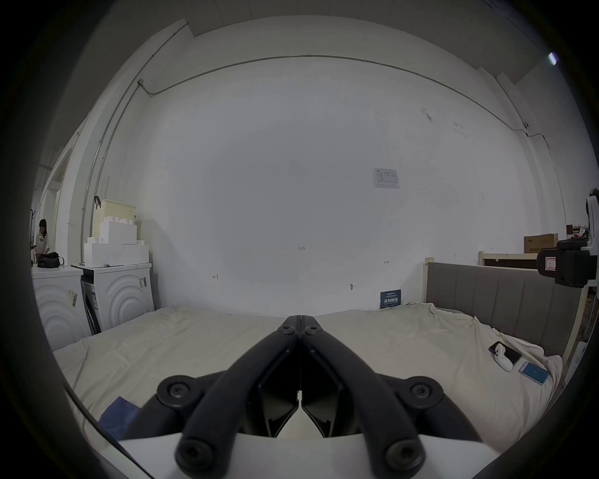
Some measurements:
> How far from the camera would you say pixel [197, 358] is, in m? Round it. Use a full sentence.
Pixel [197, 358] lies at roughly 0.53 m from the camera.
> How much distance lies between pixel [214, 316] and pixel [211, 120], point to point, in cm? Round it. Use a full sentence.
The Euclidean distance from pixel [214, 316] to pixel [211, 120] measures 167 cm.
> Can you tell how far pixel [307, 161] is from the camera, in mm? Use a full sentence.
The depth of pixel [307, 161] is 1220 mm.
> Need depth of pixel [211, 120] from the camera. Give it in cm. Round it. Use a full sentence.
Relative to the camera, pixel [211, 120] sits at a depth of 127 cm.
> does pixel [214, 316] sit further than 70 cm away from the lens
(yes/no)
yes
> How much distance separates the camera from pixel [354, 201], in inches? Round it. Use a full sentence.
Pixel [354, 201] appears at a camera distance of 47 in.
